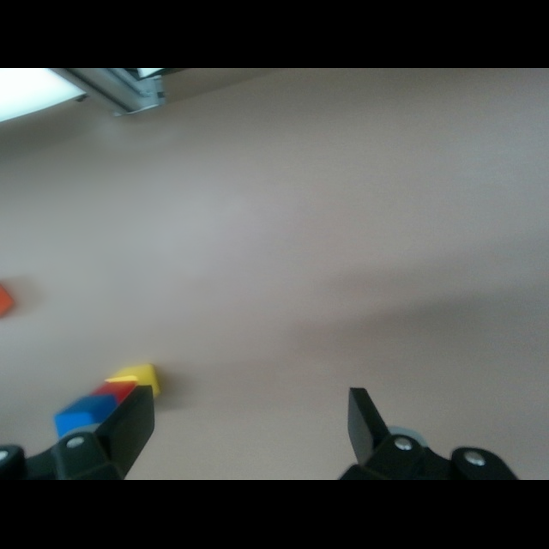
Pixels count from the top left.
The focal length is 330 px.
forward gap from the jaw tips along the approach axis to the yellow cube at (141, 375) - 32.8 cm
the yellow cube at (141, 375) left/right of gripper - Left
